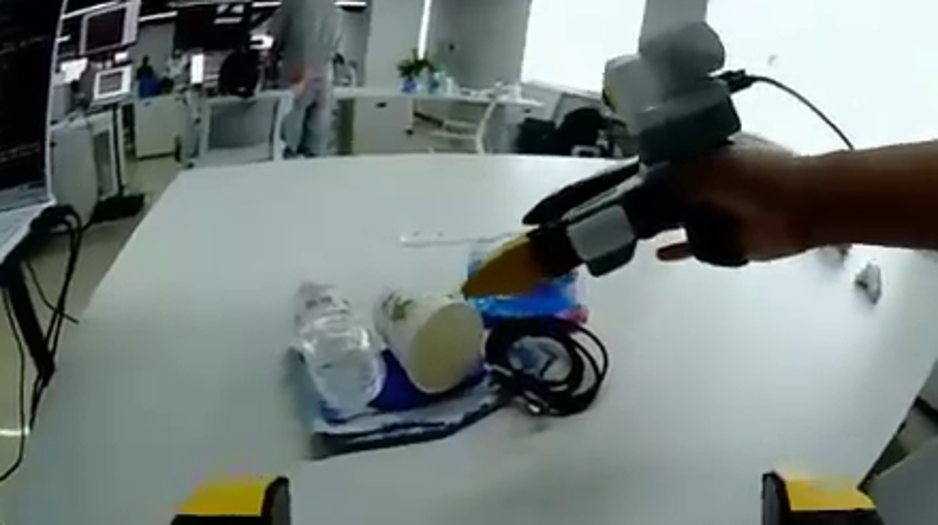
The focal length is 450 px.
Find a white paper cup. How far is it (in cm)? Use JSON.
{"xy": [432, 331], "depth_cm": 32.4}
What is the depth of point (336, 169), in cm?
94.2
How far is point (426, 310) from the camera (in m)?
0.325
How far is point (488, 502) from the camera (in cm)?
27.1
